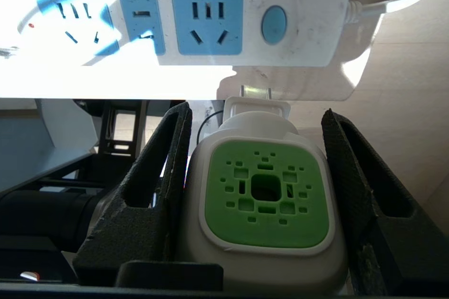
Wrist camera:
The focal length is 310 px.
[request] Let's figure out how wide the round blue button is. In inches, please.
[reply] The round blue button has a width of 0.5 inches.
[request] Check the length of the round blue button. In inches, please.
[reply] Judging from the image, the round blue button is about 0.8 inches long.
